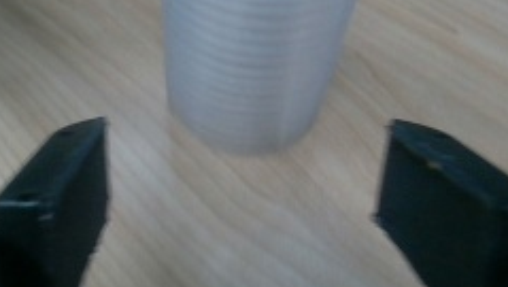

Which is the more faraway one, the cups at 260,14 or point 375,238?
Farther: point 375,238
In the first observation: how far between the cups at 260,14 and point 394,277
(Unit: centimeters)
About 10.7 cm.
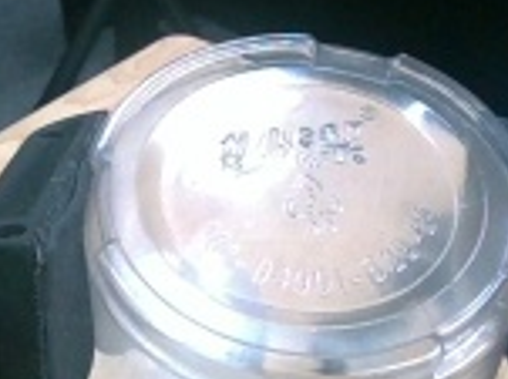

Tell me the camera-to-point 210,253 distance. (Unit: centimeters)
It's about 8.3 cm away.
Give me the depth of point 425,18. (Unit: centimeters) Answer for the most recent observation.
Roughly 113.9 cm.
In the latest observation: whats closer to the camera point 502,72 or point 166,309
I'd say point 166,309.
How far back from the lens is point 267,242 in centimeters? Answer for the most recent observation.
Around 8.5 cm.
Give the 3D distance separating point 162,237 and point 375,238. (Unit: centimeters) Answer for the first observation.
Roughly 8.1 cm in a straight line.
